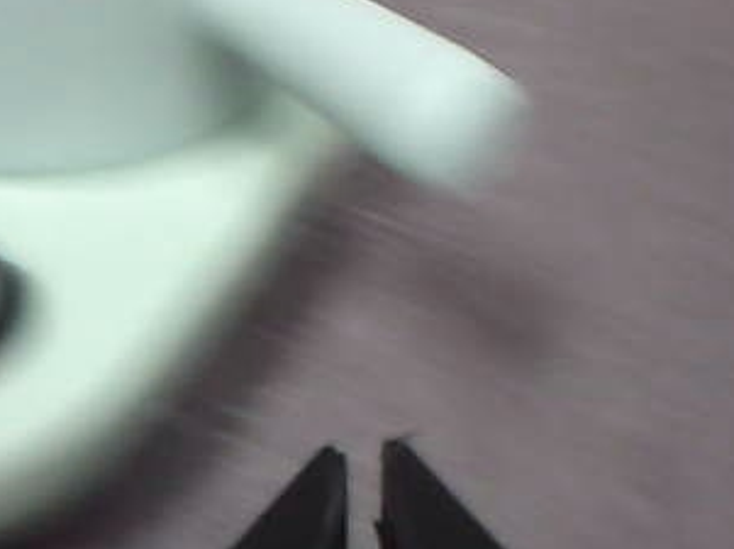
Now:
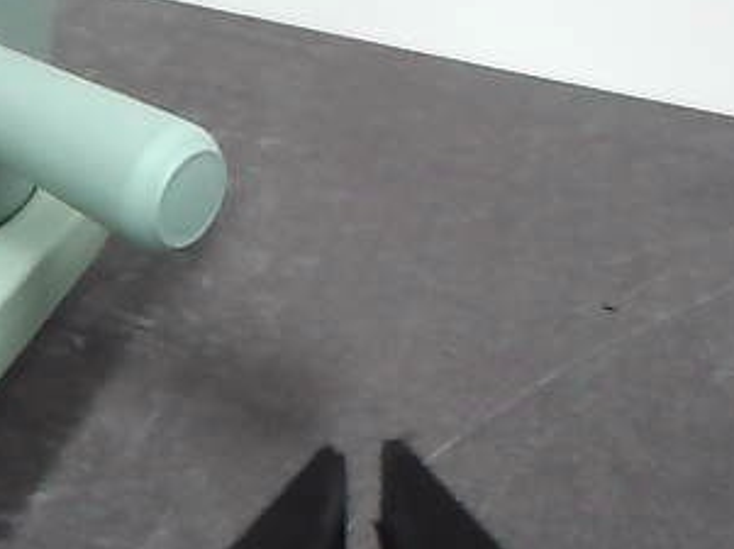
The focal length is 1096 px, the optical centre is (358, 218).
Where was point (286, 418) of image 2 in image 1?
[522, 341]
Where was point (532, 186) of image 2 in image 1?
out of view
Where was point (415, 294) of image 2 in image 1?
[658, 211]
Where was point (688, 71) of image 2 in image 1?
out of view
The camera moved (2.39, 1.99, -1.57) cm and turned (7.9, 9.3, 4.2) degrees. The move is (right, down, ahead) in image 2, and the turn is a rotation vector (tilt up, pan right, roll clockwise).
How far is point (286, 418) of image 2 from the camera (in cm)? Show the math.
Match in image 1: (522, 341)
Lens distortion: small
Corrected for the turn = (522, 341) rotated by (-7.9, -9.3, -4.2) degrees = (359, 489)
Disparity in x = 359 - 286 = 73 px
Pixels from centre = 359 - 358 = 1 px
Depth = (focal length * move right - pixels from centre * move ahead) / disparity = (1096 * 2.39 - 1 * (-1.57)) / 73 = (2619.44 - (-1.57)) / 73 = 2621.01 / 73 = 35.9 cm
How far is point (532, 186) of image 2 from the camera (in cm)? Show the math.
Match in image 1: out of view, so can't triangulate
Depth by eye ≈ 57.0 cm
